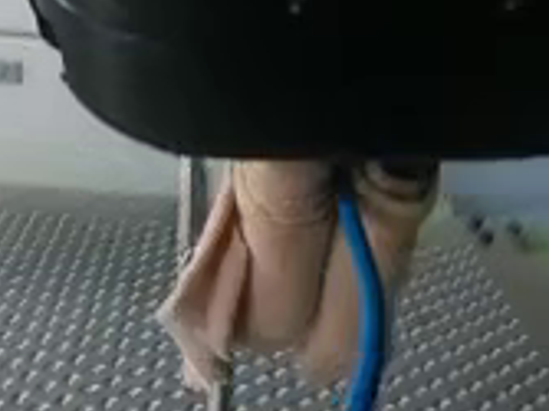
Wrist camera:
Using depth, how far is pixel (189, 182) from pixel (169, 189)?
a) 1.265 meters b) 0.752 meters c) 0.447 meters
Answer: c
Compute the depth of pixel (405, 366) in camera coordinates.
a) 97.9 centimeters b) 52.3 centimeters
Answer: b
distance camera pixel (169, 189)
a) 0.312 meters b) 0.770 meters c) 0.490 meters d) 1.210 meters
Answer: b
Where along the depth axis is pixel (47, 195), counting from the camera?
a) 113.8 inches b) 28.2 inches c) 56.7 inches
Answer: b
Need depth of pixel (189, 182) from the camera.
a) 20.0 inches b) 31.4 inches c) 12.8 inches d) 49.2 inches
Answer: c
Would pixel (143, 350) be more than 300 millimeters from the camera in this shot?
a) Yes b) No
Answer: a
